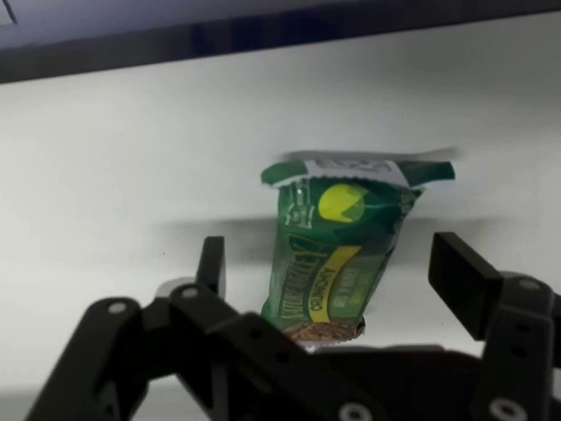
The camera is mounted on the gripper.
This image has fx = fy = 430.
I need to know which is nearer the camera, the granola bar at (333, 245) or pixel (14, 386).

The granola bar at (333, 245) sits closer.

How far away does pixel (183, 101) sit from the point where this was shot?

12.6 centimetres or so.

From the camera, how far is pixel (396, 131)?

It's roughly 14.1 centimetres from the lens.

